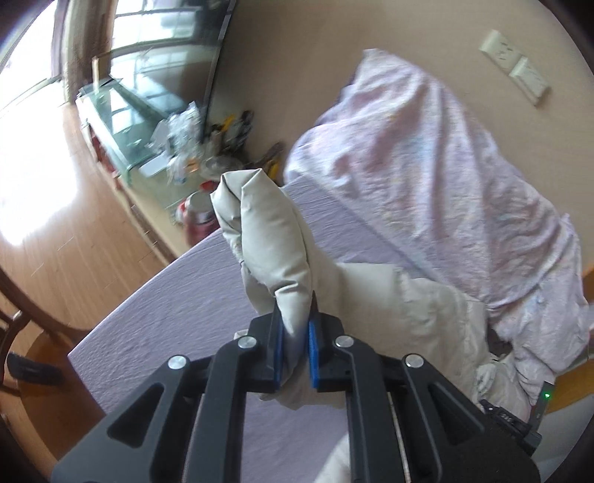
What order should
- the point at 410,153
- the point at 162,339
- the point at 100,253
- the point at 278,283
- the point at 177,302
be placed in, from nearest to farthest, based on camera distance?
the point at 278,283, the point at 162,339, the point at 177,302, the point at 410,153, the point at 100,253

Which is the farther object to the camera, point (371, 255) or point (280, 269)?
point (371, 255)

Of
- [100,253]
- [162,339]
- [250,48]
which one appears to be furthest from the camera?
[100,253]

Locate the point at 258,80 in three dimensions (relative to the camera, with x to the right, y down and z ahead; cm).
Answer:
(-11.9, -51.2, 58.2)

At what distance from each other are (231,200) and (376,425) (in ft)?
0.407

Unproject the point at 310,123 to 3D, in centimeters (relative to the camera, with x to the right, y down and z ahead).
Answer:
(4.2, -34.5, 60.1)

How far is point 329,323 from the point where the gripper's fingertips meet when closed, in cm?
4.1

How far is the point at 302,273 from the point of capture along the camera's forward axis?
0.106 meters

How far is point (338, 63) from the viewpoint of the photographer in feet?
1.452

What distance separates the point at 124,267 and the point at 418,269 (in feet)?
3.558

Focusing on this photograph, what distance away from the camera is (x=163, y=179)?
61.0cm

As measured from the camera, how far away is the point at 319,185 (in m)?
0.408

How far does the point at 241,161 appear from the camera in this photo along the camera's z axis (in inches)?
30.19

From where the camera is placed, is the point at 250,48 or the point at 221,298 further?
the point at 250,48

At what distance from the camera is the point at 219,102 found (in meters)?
0.682

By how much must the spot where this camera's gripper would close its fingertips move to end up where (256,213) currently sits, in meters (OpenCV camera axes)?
(-0.020, -0.049, -0.016)

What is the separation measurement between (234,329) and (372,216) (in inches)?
12.12

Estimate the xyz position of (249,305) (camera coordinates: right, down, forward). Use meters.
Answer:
(-0.053, 0.072, 0.250)

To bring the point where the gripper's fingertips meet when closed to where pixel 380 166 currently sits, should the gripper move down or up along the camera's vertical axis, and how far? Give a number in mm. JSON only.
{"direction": "up", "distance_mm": 169}

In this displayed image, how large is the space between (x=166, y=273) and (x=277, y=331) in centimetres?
20.3

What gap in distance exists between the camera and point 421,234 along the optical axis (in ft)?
1.239

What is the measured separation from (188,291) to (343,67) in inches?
23.17

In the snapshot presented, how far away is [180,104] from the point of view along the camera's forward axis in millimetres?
626

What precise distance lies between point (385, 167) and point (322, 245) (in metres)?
0.187

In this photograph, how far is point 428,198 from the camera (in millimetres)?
347

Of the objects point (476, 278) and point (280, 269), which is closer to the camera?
point (280, 269)

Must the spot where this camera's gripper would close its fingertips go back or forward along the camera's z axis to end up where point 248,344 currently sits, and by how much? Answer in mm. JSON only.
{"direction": "back", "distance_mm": 56}
